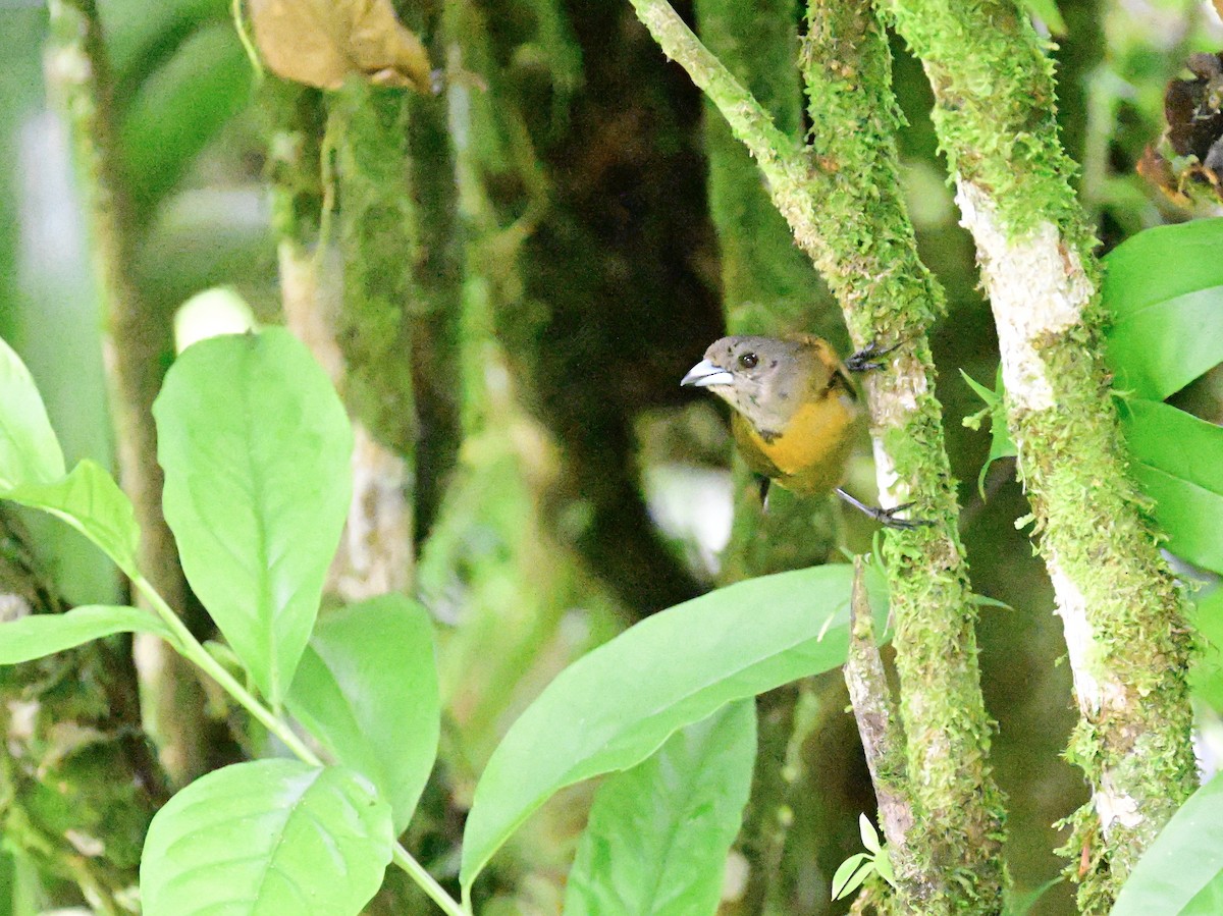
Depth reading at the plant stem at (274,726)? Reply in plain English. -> Depth: 58.7 centimeters.
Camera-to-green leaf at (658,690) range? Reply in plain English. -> I'd estimate 54.4 centimeters.
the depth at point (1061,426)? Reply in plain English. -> Looks like 49.8 centimeters.
